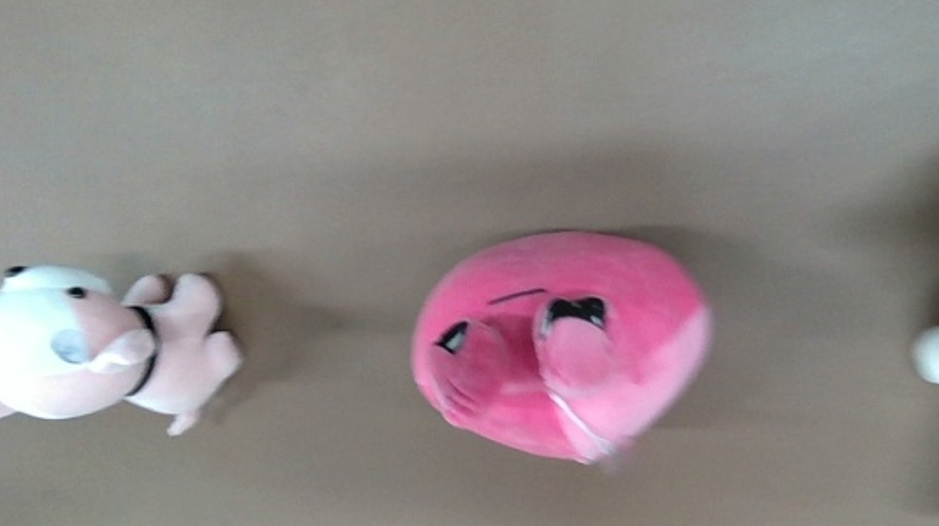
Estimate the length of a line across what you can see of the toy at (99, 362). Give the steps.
Actual size ≈ 9.6 cm
Opposite edges: (97, 409), (103, 281)
Size in the image = sqrt((103 - 97)^2 + (409 - 281)^2) = 128 px
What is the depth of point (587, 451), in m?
0.39
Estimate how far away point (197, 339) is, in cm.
57.0
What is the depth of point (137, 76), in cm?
55.2
